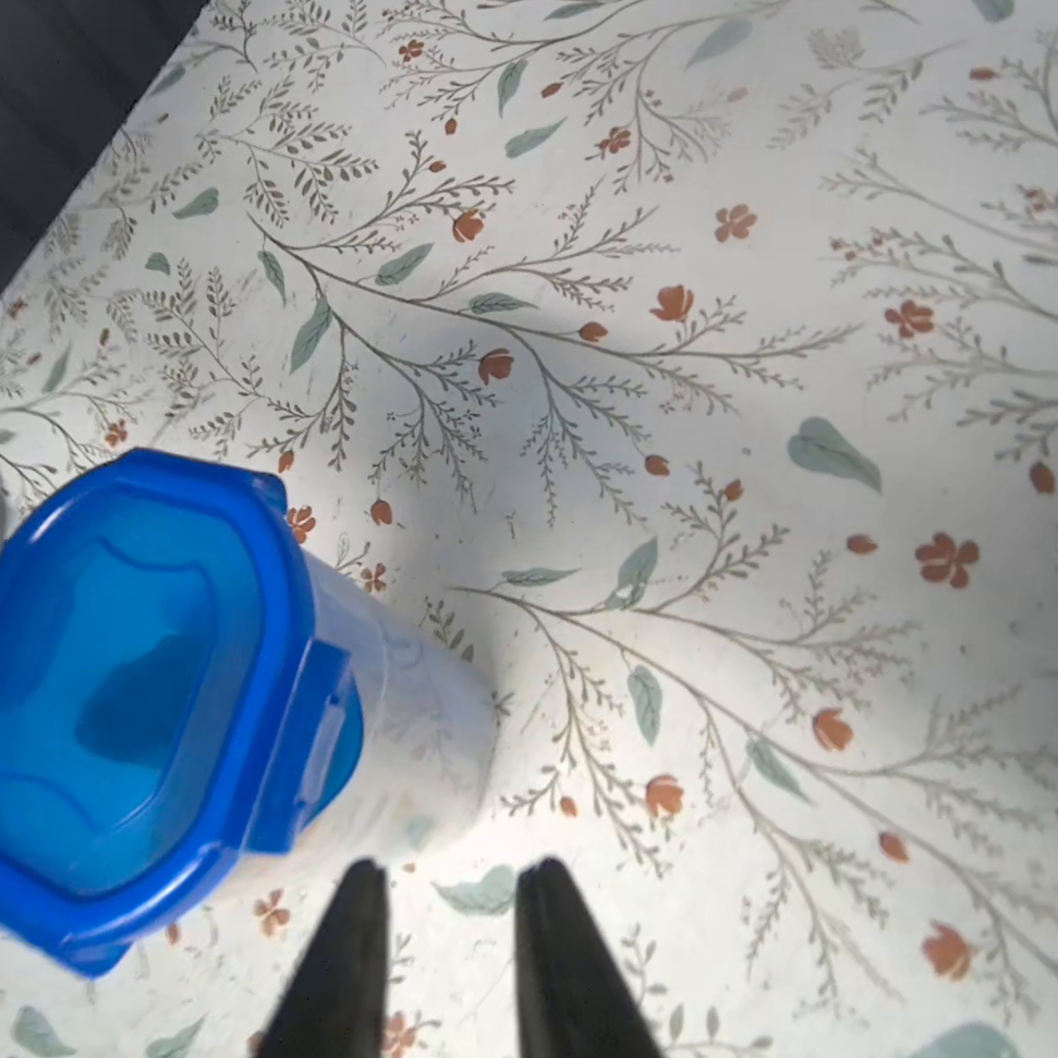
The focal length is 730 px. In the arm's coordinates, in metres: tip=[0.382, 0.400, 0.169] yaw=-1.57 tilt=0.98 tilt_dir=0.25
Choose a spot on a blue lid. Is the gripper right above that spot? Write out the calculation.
Blue lid: pixel (143, 706)
Going straight down, the gripper lands at: (637, 893)
Gap right in the picture ≈ -0.068 m
Gap up in the picture ≈ 0.029 m
Picture right, in the arm's axes = (cos(yaw), sin(yaw)) = (cos(-1.57), sin(-1.57)) = (0.001, -1.000)
Picture up, in the arm's axes = (-sin(yaw), cos(yaw)) = (1.000, 0.001)
Move = gap right × picture right + gap up × picture up = -0.068 × (0.001, -1.000) + 0.029 × (1.000, 0.001) = (0.029, 0.068) m
New position = tip + move = (0.382, 0.400) + (0.029, 0.068) = (0.411, 0.468) m
Distance to move = √(0.029² + 0.068²) = 0.074 m
Lined up (within 0.02 m)? 0.074 ≥ 0.02, so no
